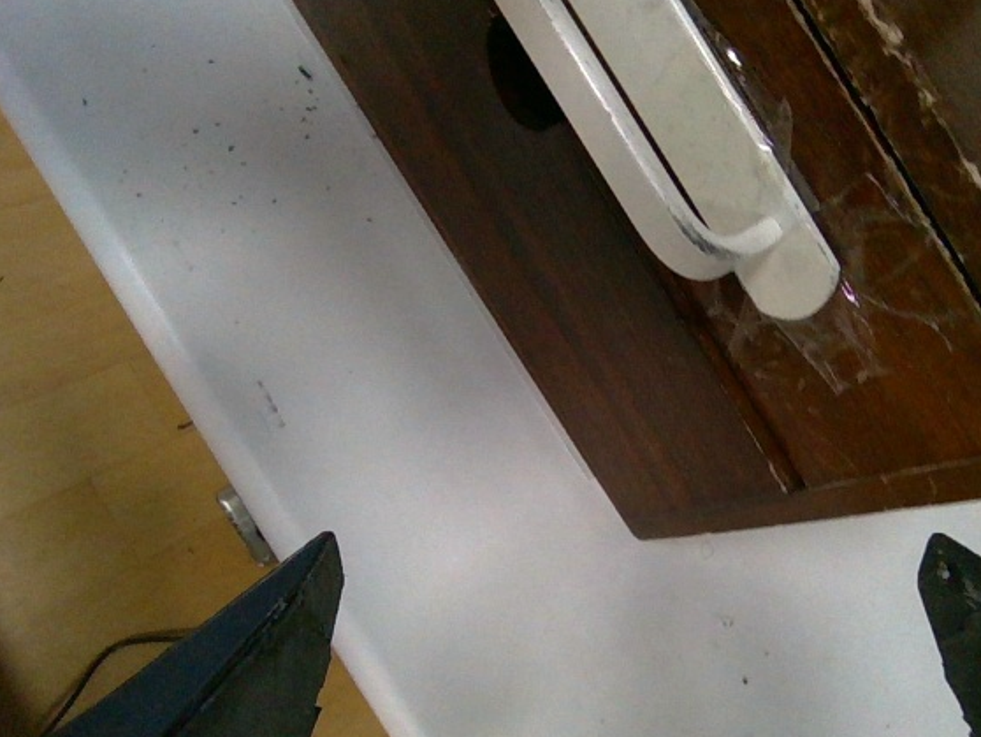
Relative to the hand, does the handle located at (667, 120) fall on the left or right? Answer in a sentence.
With the gripper as reference, the handle located at (667, 120) sits to the right.
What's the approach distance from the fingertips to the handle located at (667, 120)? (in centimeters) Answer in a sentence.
Along where the gripper points, the separation between its tips and the handle located at (667, 120) is 12.6 cm.
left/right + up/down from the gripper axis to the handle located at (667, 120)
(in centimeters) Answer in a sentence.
Aligning the claw with the handle located at (667, 120) in the gripper's frame takes 2.1 cm right and 3.9 cm up.
